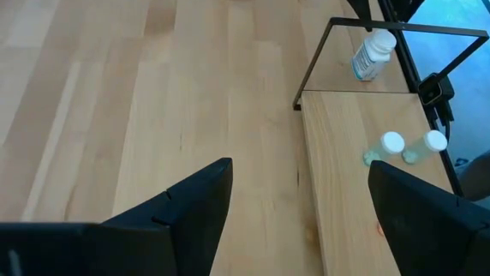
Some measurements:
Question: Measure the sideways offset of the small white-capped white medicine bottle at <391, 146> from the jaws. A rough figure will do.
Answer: Right: 5 in.

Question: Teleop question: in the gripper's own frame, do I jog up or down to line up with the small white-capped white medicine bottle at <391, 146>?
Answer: Down.

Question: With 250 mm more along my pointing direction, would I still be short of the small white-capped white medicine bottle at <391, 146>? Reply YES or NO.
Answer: NO.

